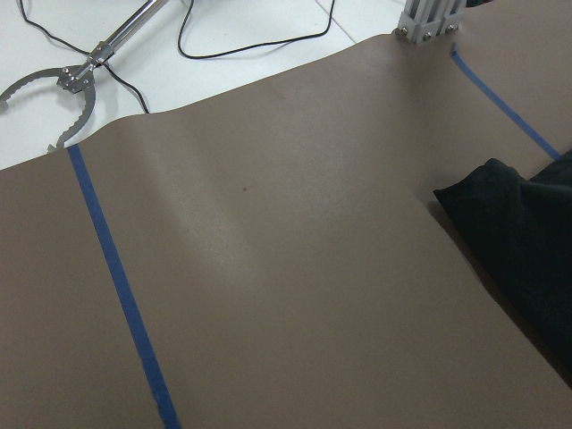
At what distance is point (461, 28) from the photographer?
47.9cm

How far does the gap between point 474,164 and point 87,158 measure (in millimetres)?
353

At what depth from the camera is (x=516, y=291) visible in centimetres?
32.0

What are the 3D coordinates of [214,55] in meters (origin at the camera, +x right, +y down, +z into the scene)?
(-0.106, -0.235, 0.606)

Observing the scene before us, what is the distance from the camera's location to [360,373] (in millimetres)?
289

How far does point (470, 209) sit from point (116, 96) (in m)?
0.462

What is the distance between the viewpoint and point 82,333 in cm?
29.6

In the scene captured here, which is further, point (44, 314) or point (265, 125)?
point (265, 125)

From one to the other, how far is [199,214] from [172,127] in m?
0.102

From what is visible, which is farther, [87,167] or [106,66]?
[106,66]

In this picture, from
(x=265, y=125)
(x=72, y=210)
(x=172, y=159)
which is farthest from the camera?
(x=265, y=125)

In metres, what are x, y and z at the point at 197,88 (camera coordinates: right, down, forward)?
(-0.121, -0.176, 0.570)

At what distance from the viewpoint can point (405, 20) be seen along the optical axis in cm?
45.1

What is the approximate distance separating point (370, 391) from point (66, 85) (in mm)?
510

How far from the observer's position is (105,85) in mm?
567

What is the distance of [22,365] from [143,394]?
8.7cm

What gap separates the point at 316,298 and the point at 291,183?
0.106 meters

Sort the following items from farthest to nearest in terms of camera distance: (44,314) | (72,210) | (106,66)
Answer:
(106,66), (72,210), (44,314)

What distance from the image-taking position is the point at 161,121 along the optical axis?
0.398 metres

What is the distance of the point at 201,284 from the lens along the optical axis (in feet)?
1.042

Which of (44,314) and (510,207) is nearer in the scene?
(44,314)

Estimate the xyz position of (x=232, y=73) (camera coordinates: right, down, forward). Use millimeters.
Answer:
(-76, -203, 588)

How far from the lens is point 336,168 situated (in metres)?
0.377
